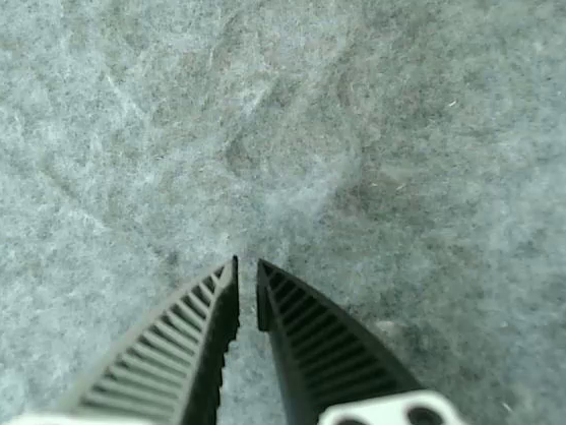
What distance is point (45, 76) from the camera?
6.69 inches

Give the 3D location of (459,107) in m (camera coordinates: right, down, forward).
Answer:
(0.057, -0.034, 0.147)

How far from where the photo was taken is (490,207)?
0.454 feet

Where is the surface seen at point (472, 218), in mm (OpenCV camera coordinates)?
(57, 2, 139)

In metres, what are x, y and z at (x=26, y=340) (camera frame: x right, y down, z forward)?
(-0.083, 0.042, 0.150)

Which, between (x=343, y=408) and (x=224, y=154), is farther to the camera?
(x=224, y=154)

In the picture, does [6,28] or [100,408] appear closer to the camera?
[100,408]

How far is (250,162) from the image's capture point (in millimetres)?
152

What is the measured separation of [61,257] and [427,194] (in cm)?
12.1

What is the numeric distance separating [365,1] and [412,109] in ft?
0.139

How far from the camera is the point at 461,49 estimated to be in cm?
15.0

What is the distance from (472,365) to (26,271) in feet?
0.472

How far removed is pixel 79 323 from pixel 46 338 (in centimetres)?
1.2

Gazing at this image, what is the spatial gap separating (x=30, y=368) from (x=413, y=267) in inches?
4.93

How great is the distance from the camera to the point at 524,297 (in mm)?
132

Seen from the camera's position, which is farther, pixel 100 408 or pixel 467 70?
pixel 467 70

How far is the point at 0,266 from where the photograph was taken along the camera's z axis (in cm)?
15.7

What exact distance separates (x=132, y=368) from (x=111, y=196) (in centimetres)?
8.0

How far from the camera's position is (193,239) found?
5.88 inches

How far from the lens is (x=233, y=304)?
121mm

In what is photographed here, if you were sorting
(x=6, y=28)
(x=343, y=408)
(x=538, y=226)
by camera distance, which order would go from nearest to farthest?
(x=343, y=408) → (x=538, y=226) → (x=6, y=28)

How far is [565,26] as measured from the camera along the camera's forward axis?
0.147m

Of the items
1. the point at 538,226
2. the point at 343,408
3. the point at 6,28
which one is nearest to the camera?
the point at 343,408
